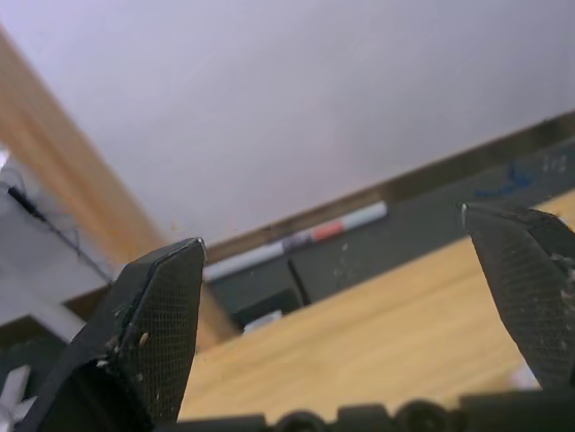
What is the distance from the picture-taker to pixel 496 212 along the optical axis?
89 millimetres

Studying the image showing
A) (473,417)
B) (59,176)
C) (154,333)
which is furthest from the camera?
(59,176)

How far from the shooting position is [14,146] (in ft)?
0.801

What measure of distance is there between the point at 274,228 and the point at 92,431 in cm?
115.2

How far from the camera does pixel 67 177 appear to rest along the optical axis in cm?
26.8

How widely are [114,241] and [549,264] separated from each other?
11.16 inches

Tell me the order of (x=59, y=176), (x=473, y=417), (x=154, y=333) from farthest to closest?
(x=59, y=176)
(x=154, y=333)
(x=473, y=417)

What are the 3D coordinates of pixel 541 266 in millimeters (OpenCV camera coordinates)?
(46, 9, 71)

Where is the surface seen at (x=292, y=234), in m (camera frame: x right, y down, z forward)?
(0.019, 0.054, 1.248)

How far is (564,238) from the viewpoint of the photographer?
72 mm

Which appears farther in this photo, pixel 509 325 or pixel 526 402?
pixel 509 325

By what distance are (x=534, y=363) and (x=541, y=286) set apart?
0.66 inches

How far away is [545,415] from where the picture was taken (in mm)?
53

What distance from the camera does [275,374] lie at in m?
0.323

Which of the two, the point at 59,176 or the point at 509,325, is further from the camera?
the point at 59,176

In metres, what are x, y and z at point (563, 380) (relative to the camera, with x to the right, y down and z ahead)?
(0.048, 0.029, 0.069)

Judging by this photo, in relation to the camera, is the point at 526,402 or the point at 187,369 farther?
the point at 187,369

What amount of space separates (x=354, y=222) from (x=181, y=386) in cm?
120.0

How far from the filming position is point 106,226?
0.950 feet

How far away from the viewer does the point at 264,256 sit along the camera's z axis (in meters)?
1.256

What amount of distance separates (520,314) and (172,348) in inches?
2.74

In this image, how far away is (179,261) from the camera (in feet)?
0.298
